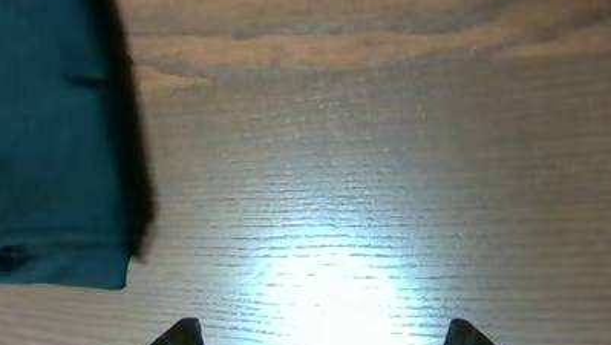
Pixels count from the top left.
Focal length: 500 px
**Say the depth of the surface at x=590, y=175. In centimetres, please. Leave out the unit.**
21.4

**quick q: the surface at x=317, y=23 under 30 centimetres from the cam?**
Yes

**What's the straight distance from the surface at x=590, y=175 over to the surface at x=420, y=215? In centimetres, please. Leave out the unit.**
7.7

